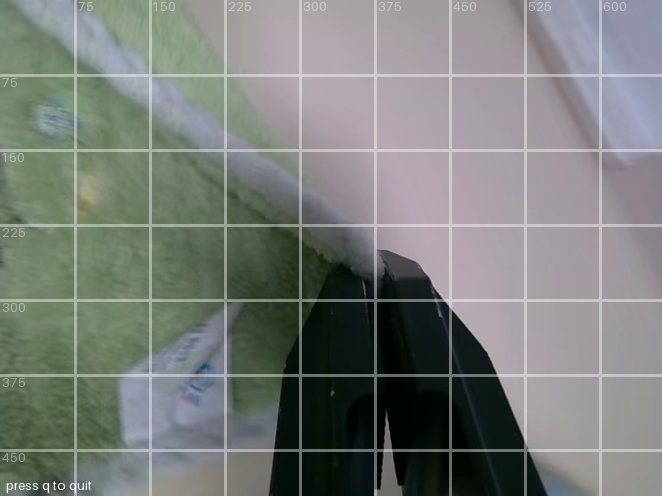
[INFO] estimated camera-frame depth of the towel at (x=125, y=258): 4.0 in
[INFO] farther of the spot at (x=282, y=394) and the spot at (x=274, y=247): the spot at (x=274, y=247)
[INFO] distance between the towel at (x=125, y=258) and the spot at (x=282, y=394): 2.4 in
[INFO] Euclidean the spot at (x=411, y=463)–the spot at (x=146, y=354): 2.7 in
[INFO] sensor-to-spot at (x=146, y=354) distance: 3.9 in
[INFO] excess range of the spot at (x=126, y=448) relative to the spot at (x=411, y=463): 1.2 in
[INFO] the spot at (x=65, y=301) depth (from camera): 3.9 in
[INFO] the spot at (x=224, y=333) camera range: 4.0 in
